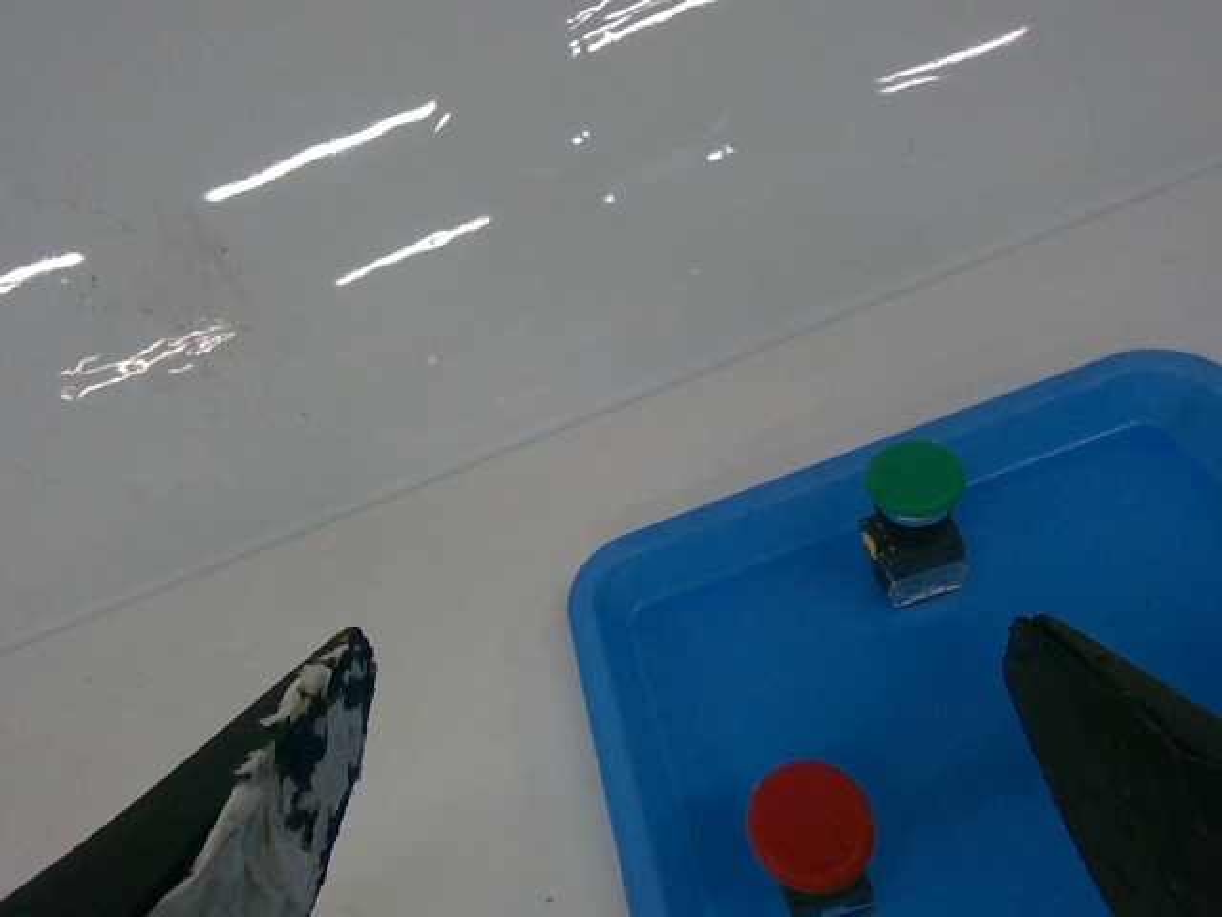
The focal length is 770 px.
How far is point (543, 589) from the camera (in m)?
0.413
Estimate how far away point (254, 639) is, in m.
0.453
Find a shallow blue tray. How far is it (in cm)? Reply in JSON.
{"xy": [739, 640], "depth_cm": 35.7}
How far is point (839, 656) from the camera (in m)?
0.338
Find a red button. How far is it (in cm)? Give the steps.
Position in the image: (808, 812)
Edge pixels: (747, 827), (873, 827)
Size in pixels = 873 - 747 = 126 px
Physical size: about 3.7 cm
Distance from the camera = focal length * physical size / size in pixels = 770 * 3.7 / 126 = 22.6 cm
